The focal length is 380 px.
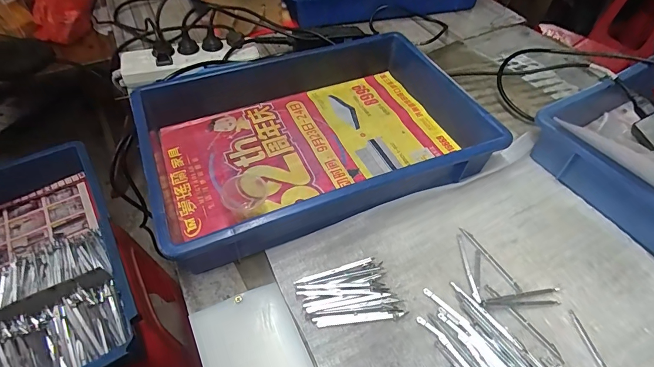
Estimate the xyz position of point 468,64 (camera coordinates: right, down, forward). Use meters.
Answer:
(0.260, -0.220, 0.694)

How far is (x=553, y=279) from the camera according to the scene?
423 millimetres

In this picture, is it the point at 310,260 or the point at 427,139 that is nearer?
the point at 310,260

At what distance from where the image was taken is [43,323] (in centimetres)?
44.6

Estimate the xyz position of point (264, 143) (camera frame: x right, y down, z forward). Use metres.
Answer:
(-0.089, -0.057, 0.538)

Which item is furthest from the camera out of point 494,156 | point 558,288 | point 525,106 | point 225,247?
point 525,106

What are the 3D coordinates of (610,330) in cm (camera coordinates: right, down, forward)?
(29.2, 15.2, 38.8)

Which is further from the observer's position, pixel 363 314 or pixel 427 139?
pixel 427 139

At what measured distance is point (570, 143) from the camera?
465mm

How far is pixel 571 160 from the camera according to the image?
478mm

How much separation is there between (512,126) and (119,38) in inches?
27.05

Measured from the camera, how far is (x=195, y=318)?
1.232ft

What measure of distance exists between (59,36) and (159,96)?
507 mm

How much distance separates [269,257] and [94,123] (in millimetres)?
1266

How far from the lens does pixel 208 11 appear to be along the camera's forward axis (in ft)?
2.139

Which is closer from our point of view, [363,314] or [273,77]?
[363,314]

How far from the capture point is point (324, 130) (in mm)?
563

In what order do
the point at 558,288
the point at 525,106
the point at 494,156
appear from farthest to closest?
the point at 525,106 > the point at 494,156 > the point at 558,288

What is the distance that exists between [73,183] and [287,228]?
0.489 m

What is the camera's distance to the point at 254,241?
0.397 metres

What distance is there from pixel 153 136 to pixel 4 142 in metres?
1.035

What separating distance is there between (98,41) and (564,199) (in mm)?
971

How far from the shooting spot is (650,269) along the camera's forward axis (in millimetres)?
430
